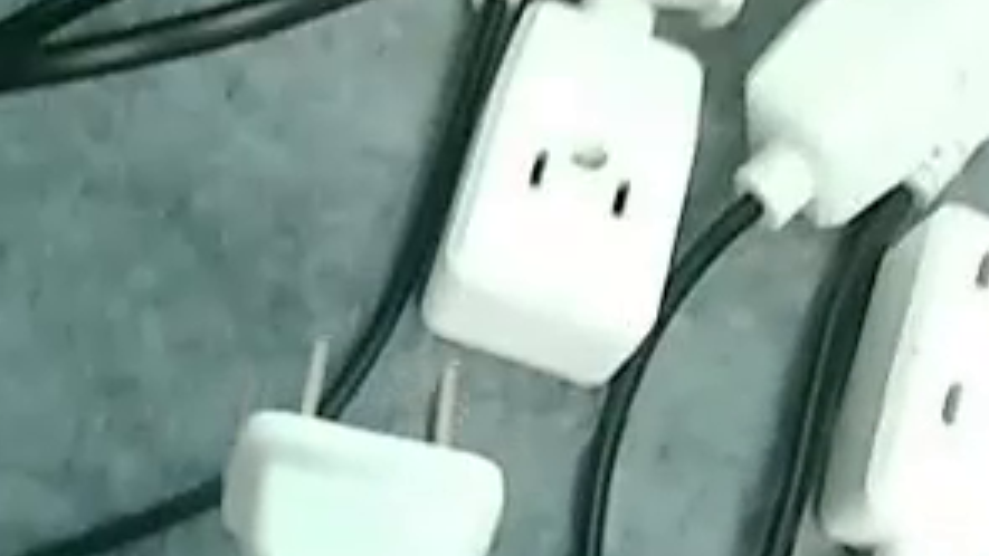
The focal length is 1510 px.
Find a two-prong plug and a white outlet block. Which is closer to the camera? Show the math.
Two-prong plug: pixel (360, 534), depth ≈ 13.5 cm
White outlet block: pixel (564, 195), depth ≈ 20.3 cm
Comparison: 13.5 < 20.3
Closer: two-prong plug
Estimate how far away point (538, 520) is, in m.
0.21
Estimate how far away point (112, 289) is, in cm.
20.6
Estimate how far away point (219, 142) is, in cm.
21.6
